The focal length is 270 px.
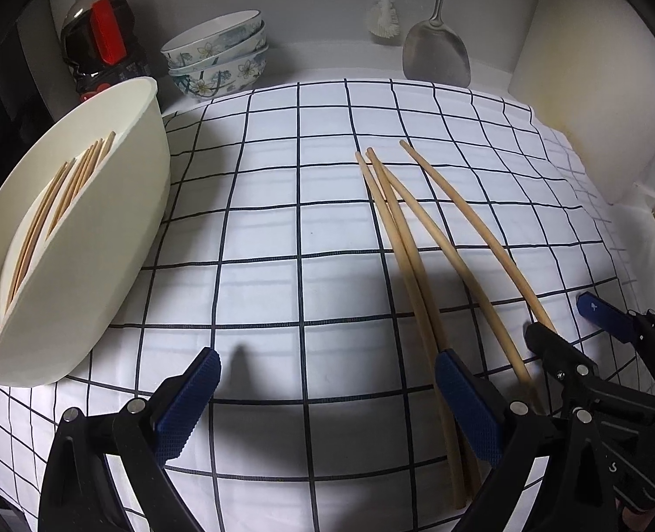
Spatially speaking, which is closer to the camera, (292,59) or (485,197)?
(485,197)

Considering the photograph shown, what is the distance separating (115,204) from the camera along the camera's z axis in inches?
3.80

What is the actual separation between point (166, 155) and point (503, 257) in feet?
0.79

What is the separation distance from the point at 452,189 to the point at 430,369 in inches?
5.05

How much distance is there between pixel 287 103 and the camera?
21.6cm

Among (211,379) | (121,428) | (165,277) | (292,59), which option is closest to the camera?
(121,428)

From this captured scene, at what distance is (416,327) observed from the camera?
13.0 cm

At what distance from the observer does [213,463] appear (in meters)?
0.09

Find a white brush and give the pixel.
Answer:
[383, 19]

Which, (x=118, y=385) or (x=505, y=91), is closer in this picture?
(x=118, y=385)

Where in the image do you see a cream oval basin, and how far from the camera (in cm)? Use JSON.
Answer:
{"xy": [123, 226], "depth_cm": 10.8}

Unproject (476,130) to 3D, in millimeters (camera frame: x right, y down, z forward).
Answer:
(152, -141, 220)

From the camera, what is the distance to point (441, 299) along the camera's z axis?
137mm

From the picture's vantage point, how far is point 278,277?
144 mm

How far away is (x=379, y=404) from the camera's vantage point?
0.11 m

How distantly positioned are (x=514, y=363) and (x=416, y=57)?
0.31 m

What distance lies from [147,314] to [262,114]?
19.1cm

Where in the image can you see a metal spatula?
(436, 53)

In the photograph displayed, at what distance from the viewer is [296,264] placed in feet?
0.49

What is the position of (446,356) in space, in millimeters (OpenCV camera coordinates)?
(48, 36, 97)

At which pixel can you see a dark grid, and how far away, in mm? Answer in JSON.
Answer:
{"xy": [262, 226], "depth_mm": 161}
